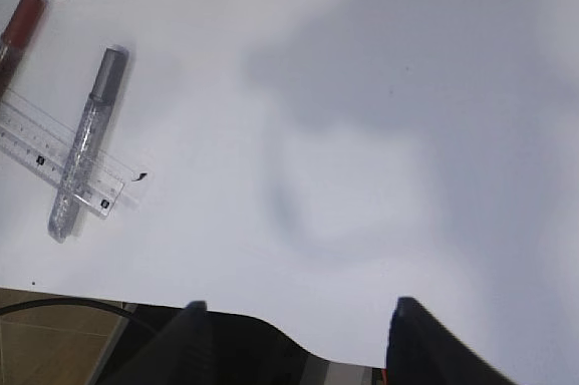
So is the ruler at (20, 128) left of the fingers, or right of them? Hmm, left.
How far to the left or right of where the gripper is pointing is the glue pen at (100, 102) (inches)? Estimate: 4.6 inches left.
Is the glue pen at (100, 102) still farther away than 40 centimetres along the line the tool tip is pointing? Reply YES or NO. NO.
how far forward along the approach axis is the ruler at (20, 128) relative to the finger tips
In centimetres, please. I'd say 22.1 centimetres.
